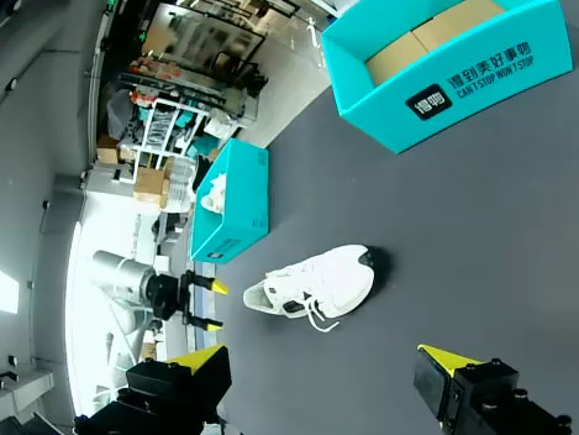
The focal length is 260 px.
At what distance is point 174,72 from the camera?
2.858 m

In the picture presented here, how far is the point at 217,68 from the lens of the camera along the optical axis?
438.1 centimetres

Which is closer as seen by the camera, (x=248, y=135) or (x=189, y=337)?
(x=189, y=337)

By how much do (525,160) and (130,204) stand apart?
17.716 feet

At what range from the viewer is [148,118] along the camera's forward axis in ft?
10.207

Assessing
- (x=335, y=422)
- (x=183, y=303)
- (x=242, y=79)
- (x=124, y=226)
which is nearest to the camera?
(x=335, y=422)

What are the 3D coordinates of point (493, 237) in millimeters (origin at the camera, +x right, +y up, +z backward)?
(257, -17, -255)

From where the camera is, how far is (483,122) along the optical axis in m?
0.288

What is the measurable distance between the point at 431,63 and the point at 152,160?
4.990m

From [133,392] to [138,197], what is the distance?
3183 mm

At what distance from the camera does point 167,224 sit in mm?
3327

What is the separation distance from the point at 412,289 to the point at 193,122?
3940 mm

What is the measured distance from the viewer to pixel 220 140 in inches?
157.36

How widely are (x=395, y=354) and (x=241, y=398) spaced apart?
2.162 ft

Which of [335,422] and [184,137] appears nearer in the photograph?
[335,422]

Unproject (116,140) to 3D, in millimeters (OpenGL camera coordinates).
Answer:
(-3146, 1496, -3802)

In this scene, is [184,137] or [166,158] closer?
[184,137]

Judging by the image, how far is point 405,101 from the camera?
30.7cm

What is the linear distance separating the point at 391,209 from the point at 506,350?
0.923 ft

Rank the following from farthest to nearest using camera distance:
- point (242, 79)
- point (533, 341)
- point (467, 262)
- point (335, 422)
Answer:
point (242, 79), point (335, 422), point (467, 262), point (533, 341)

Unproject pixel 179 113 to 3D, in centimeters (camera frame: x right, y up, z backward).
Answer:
(-158.3, 151.5, -326.4)

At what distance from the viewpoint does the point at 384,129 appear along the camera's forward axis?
1.186 ft

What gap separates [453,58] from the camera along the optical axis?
8.87 inches
